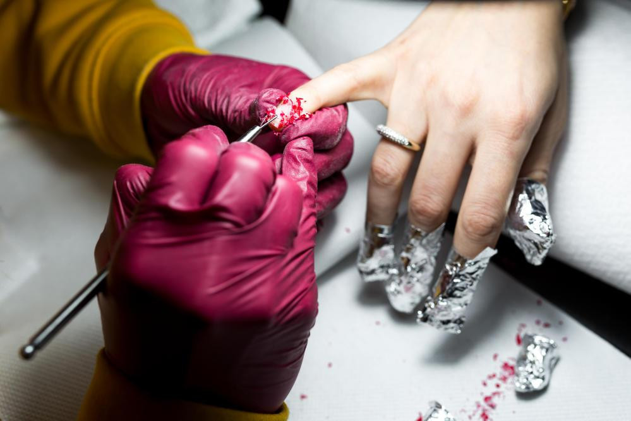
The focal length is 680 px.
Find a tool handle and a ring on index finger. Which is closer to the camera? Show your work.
Tool handle: pixel (64, 315), depth ≈ 22.5 cm
Ring on index finger: pixel (396, 138), depth ≈ 31.1 cm
Comparison: 22.5 < 31.1
Answer: tool handle
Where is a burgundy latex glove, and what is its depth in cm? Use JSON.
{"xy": [211, 270], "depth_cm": 22.8}
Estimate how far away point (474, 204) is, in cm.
29.9
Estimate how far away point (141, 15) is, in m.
0.381
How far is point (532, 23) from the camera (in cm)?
32.4
